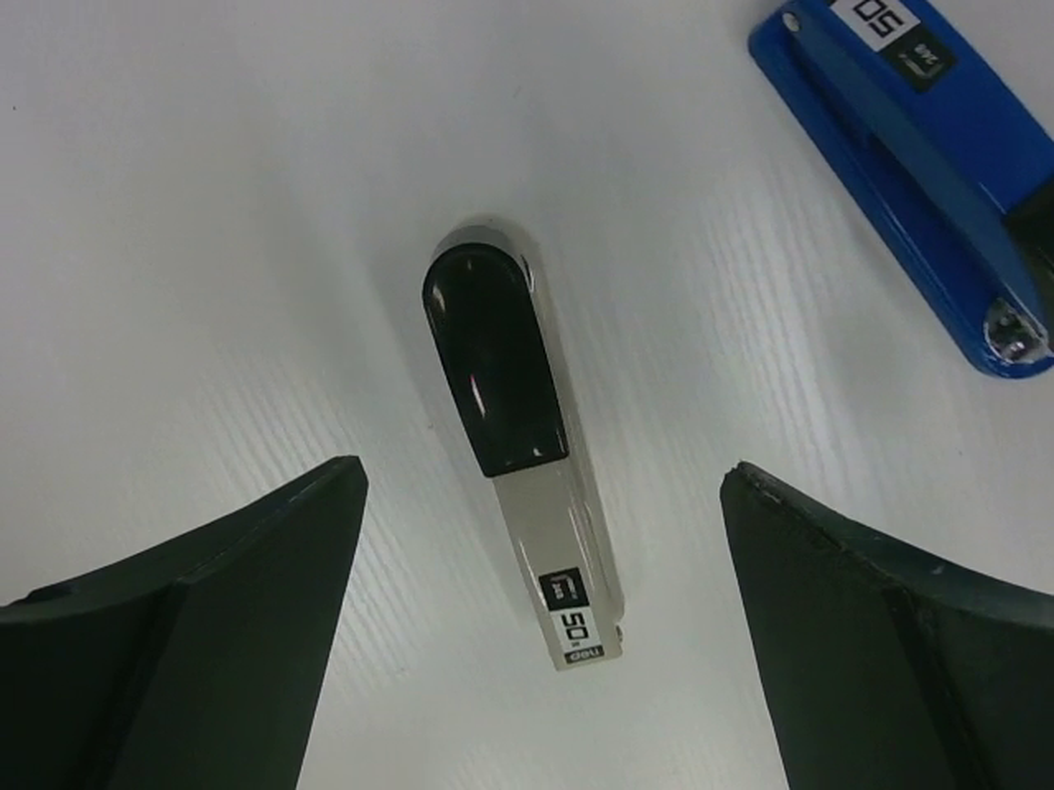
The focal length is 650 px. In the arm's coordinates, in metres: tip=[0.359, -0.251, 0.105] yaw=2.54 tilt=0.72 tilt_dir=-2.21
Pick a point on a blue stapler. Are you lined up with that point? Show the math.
Blue stapler: at (931, 144)
Spot straight below the gripper: (537, 450)
Gap right in the picture ≈ 0.106 m
Gap up in the picture ≈ 0.082 m
Picture right, in the arm's axes = (cos(yaw), sin(yaw)) = (cos(2.54), sin(2.54)) = (-0.824, 0.566)
Picture up, in the arm's axes = (-sin(yaw), cos(yaw)) = (-0.566, -0.824)
Move = gap right × picture right + gap up × picture up = 0.106 × (-0.824, 0.566) + 0.082 × (-0.566, -0.824) = (-0.134, -0.008) m
New position = tip + move = (0.359, -0.251) + (-0.134, -0.008) = (0.225, -0.259) m
Length of the move = √((-0.134)² + (-0.008)²) = 0.134 m
Lined up (within 0.02 m)? 0.134 ≥ 0.02, so no
